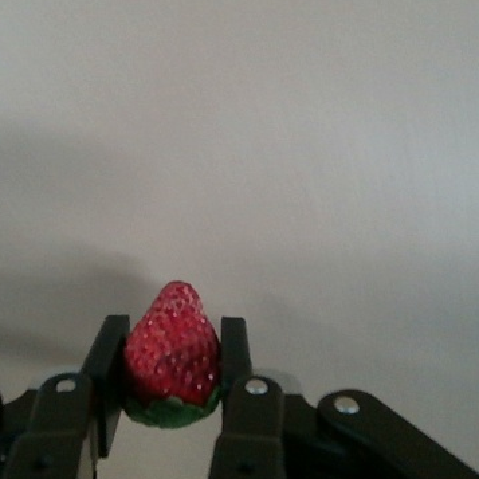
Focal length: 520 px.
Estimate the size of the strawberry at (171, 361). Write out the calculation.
True span: about 4.1 cm
Opposite edges: (171, 282), (171, 427)
Span in pixels = 427 - 282 = 145 px
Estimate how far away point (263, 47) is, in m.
0.21
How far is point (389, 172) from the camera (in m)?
0.21
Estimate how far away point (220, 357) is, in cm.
13.9
